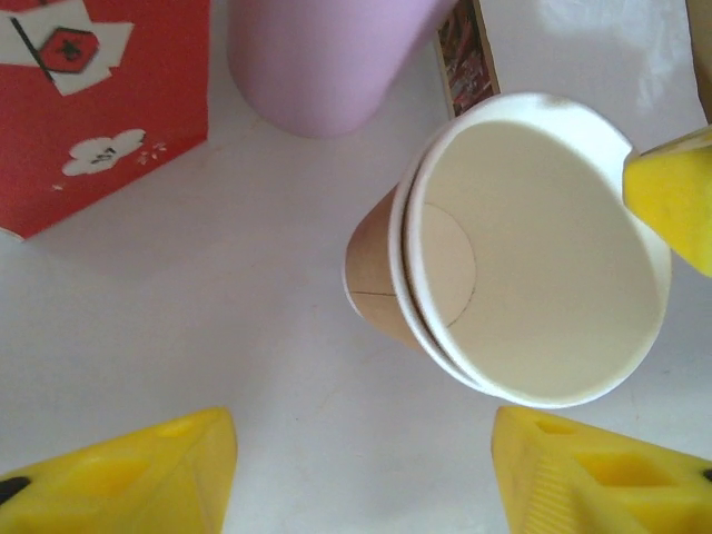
If this photo were mirrored by mistake, on which side of the pink cup near 315,63 would the kraft paper cup near 545,297 appear, right or left? -> left
Rotate this image 180 degrees: would the pink cup near 315,63 then appear higher than the kraft paper cup near 545,297? -> no
If horizontal pixel positions are counted from the image's right edge, is the kraft paper cup near 545,297's value larger or smaller than the gripper's? -> smaller
Treating the image as a 2D array with row 0 at the bottom, is the kraft paper cup near 545,297 in a lower-numbered row than the pink cup near 315,63? -> yes
